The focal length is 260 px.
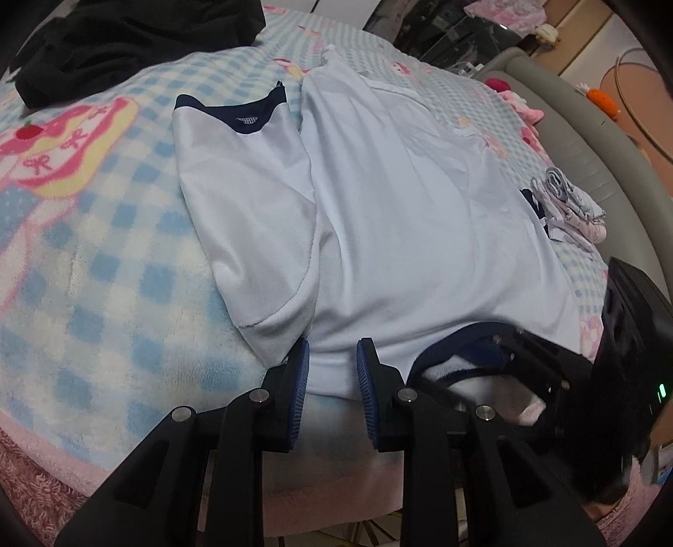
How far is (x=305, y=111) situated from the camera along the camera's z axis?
0.628 ft

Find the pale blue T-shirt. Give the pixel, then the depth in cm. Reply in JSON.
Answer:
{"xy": [403, 209], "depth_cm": 16.5}

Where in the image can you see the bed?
(104,260)

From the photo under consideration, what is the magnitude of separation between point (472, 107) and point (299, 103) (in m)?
0.733

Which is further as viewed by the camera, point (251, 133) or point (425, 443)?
point (251, 133)

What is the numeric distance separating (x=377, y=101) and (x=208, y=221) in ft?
0.741

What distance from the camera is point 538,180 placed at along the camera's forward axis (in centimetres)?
39.3

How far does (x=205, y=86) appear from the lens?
151 mm

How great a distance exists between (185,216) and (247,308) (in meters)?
0.054

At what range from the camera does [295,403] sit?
0.077 metres

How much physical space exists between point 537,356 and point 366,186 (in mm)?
159

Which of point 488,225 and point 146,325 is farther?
point 488,225

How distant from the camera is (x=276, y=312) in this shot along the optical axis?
94mm

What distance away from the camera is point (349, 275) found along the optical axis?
0.411 ft

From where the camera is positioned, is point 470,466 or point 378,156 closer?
point 470,466

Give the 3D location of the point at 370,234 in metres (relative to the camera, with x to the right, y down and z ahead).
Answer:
(0.022, -0.025, 0.142)

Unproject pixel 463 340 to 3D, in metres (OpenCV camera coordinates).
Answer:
(0.078, 0.036, 0.135)

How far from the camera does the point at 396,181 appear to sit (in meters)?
0.175

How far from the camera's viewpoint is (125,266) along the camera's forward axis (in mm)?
80
